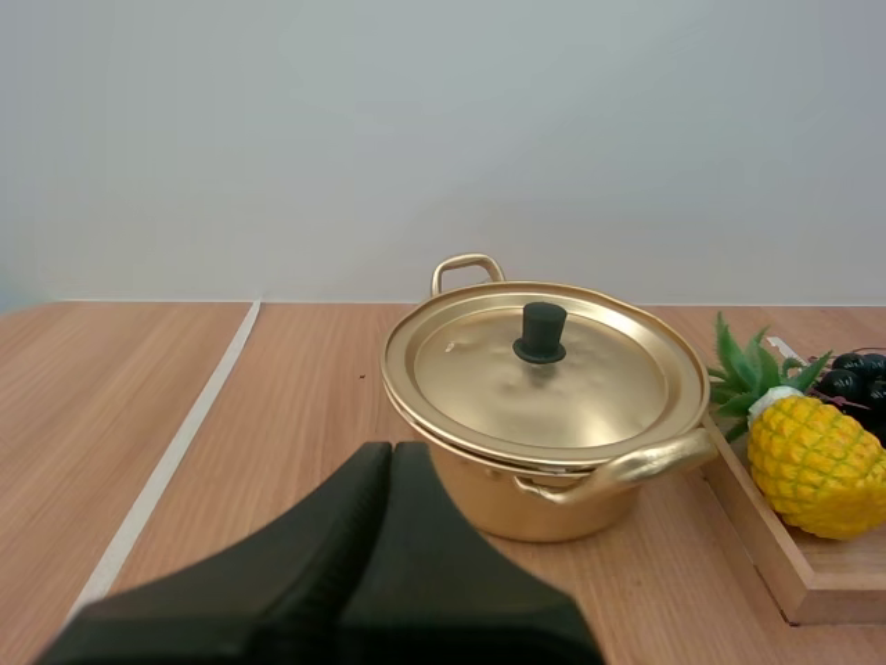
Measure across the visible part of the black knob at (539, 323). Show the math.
Physical size ≈ 3.2 cm
Edge pixels: (538, 363), (540, 302)
Apparent size = sqrt((540 - 538)^2 + (363 - 302)^2) = 61 px
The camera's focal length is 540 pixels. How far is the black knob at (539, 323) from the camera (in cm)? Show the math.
Distance = focal length * physical size / apparent size = 540 * 3.2 / 61 = 28.3 cm
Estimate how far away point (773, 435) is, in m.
0.268
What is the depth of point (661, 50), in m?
0.396
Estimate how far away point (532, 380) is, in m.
0.267
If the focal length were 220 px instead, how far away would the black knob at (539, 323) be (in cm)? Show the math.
Distance = focal length * physical size / apparent size = 220 * 3.2 / 61 = 11.5 cm
